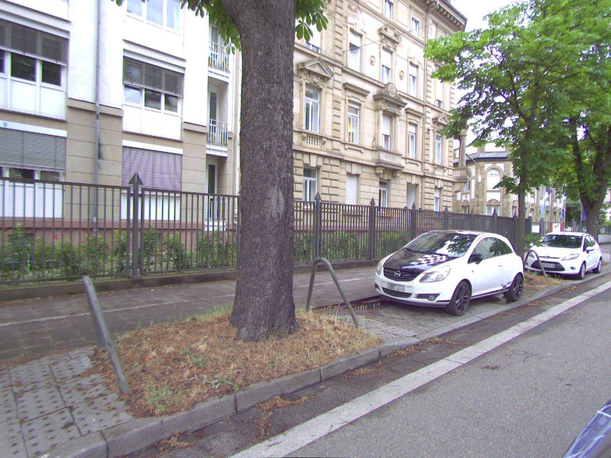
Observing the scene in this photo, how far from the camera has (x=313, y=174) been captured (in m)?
19.5

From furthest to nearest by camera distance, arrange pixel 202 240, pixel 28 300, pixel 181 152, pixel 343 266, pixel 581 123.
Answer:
1. pixel 581 123
2. pixel 181 152
3. pixel 343 266
4. pixel 202 240
5. pixel 28 300

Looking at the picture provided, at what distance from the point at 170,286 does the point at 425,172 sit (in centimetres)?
2132

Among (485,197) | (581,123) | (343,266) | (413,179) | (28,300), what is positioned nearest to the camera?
(28,300)

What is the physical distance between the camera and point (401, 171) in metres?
23.8

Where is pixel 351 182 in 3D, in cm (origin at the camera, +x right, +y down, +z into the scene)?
(258, -251, 2110)

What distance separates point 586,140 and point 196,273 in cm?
2028

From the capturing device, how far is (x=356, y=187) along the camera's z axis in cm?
2138

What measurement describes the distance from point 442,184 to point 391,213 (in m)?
6.45

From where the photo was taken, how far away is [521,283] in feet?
32.1

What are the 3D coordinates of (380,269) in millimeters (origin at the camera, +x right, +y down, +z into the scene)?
(1431, 752, 7276)

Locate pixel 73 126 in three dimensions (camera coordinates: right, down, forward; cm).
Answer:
(-726, -310, 1183)

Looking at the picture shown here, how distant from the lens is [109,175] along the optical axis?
494 inches

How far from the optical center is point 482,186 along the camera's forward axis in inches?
1455

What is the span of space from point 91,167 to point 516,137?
1288 centimetres

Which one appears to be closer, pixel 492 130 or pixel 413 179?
pixel 492 130

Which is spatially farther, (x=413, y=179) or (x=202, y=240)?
(x=413, y=179)

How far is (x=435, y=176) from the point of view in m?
26.5

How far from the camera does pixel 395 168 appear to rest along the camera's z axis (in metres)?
23.2

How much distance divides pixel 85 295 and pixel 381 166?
17947 millimetres

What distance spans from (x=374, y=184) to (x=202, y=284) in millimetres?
15715

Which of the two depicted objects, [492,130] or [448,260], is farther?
[492,130]

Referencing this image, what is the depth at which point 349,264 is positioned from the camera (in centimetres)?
1175
